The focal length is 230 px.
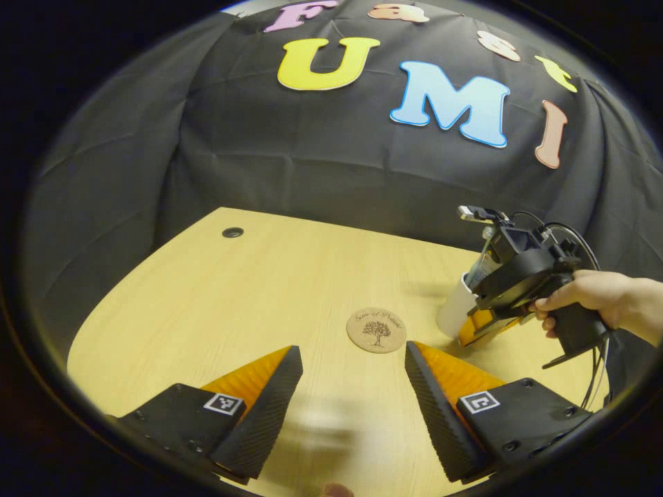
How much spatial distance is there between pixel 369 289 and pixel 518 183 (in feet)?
2.162

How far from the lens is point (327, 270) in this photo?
0.448 metres

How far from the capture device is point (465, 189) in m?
0.606

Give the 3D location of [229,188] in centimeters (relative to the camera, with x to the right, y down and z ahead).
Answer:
(-40.3, -26.8, 77.5)

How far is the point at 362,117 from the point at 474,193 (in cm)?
46.1

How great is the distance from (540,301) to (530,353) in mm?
262

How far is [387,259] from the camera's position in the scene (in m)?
0.513

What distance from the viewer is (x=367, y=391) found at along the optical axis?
0.721ft

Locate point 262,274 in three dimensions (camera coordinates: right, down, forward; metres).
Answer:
(-0.134, 0.056, 0.412)

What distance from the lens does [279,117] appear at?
2.009 ft

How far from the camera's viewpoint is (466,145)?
53.5 centimetres

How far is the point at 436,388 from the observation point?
0.249 feet

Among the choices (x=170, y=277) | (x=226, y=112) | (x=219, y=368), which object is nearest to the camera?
(x=219, y=368)

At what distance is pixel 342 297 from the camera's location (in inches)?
14.95

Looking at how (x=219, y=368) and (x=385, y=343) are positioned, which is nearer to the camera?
(x=219, y=368)

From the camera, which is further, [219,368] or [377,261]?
[377,261]

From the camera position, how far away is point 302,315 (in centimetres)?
33.2

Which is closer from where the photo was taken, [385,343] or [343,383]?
[343,383]

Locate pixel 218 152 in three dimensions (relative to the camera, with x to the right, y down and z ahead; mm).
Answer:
(-449, -424, 706)

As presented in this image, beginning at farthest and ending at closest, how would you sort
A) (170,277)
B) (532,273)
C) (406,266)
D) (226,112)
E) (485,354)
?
(226,112) > (406,266) > (170,277) > (485,354) > (532,273)

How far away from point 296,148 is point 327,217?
11.53 inches

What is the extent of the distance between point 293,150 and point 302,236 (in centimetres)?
35.2

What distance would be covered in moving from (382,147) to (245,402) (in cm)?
71.6
